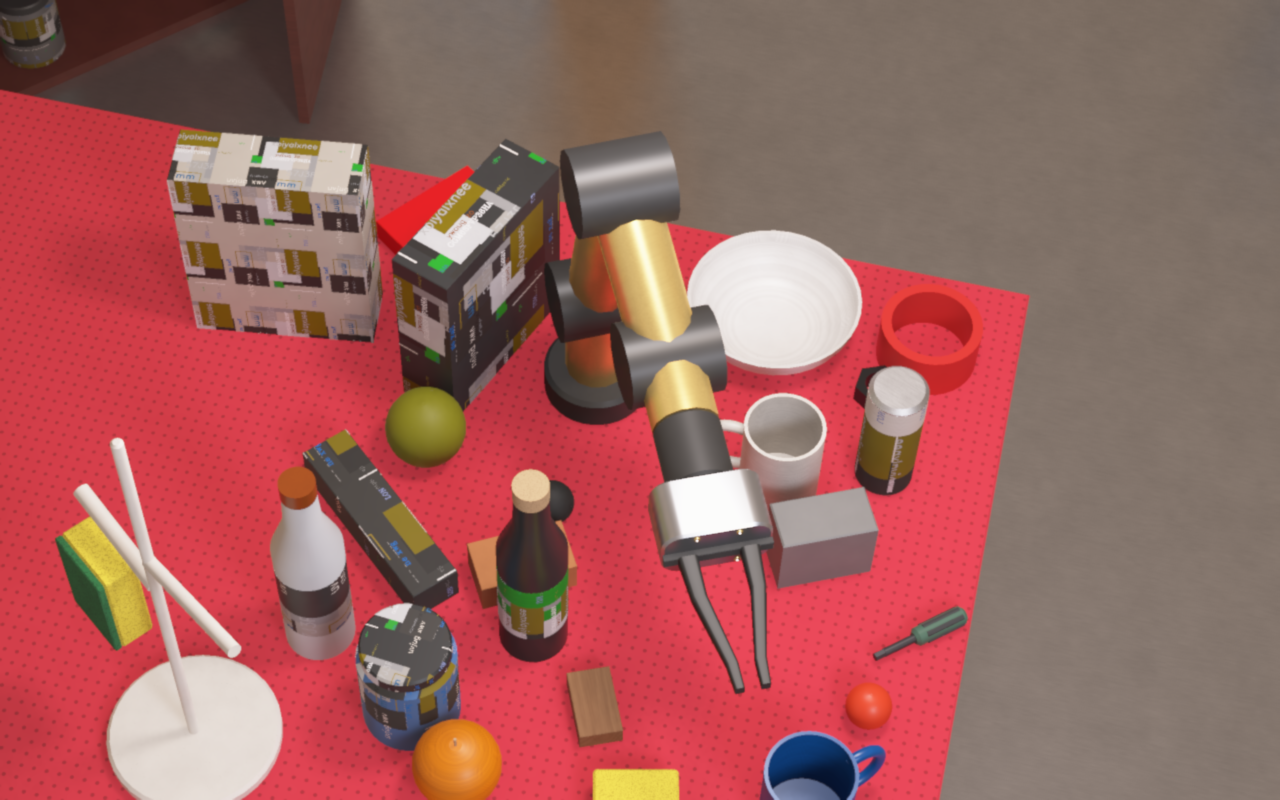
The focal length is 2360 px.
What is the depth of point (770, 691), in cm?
202.6
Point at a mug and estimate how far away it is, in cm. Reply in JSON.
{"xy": [782, 438], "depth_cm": 214.6}
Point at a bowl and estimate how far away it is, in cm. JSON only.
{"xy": [777, 300], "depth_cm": 226.8}
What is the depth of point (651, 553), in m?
2.103
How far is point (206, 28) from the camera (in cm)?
330.9
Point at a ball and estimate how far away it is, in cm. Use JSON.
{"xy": [425, 427], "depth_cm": 209.5}
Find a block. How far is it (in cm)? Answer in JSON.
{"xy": [822, 537], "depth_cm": 203.4}
